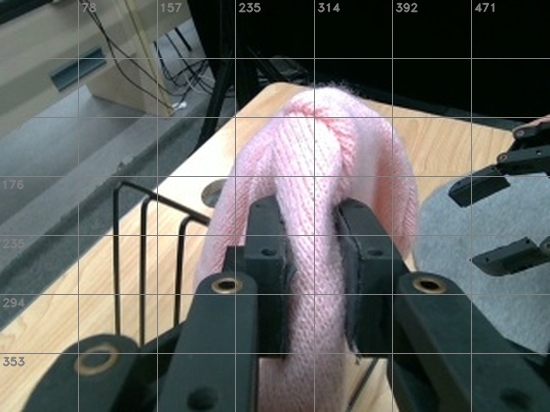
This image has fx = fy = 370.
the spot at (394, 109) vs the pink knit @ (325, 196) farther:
The spot at (394, 109)
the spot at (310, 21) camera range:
1.38 meters
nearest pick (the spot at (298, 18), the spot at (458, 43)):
The spot at (458, 43)
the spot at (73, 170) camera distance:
1.48 meters
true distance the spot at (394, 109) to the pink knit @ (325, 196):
0.48 meters
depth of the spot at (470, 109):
1.28 meters
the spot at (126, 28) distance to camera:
1.38 meters
